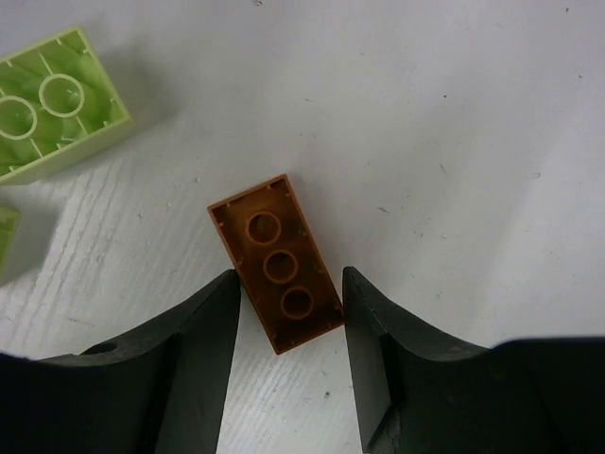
### Tell me the distance from the camera to the large lime green brick near (52, 105). I need it in cm. Tell me briefly.
About 11.6 cm.

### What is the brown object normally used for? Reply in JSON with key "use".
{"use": "building toy structures by connecting it with other bricks"}

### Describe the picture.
A black gripper's two fingers are on either side of an upturned brown toy brick on a pale, marked surface, with lime green bricks at the left edge.

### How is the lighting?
The lighting is rather dim, with soft shadows on the pale surface.

